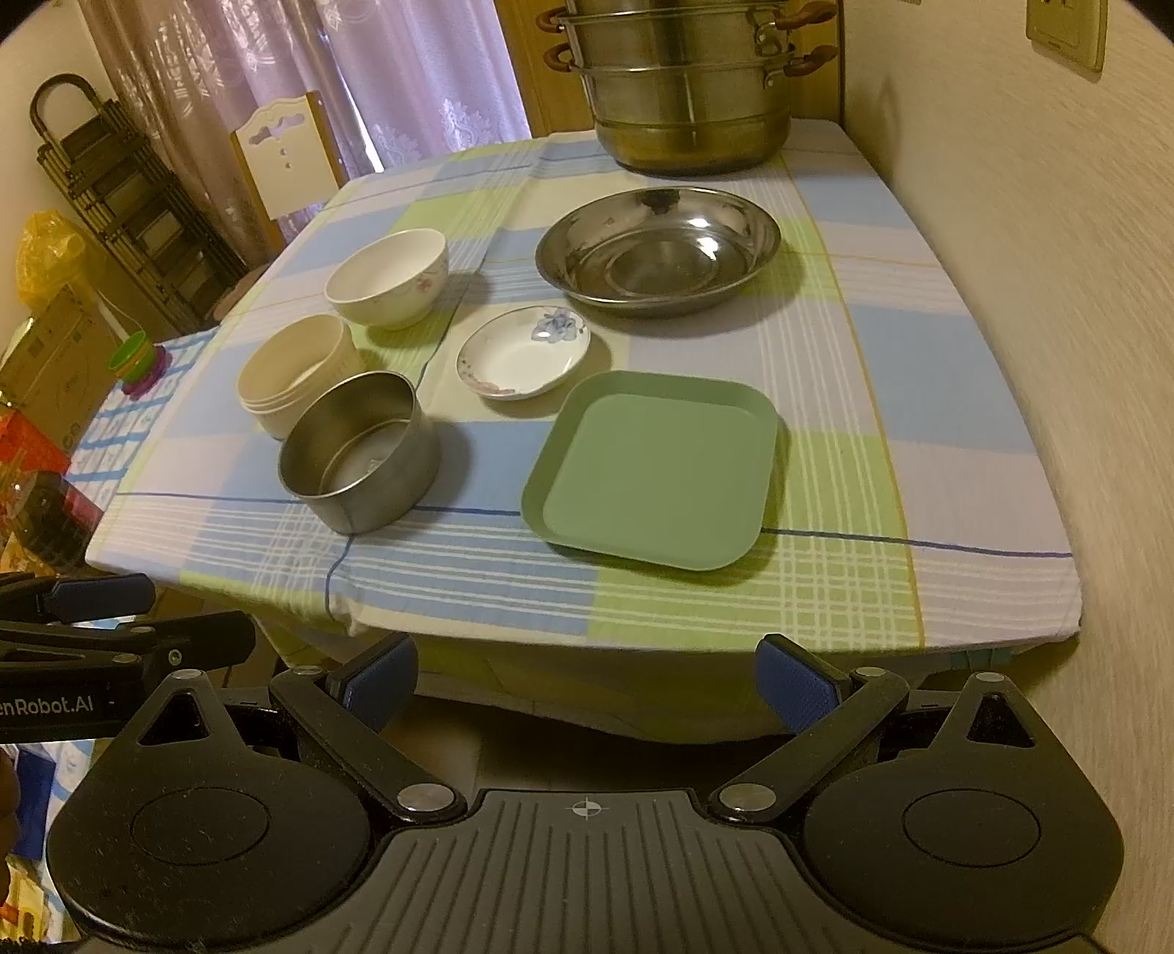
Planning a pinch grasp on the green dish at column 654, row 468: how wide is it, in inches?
5.6 inches
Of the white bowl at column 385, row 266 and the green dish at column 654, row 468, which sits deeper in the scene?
The white bowl
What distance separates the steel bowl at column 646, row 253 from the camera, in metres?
0.475 metres
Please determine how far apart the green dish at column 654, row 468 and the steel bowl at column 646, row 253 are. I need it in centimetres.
25.7 centimetres
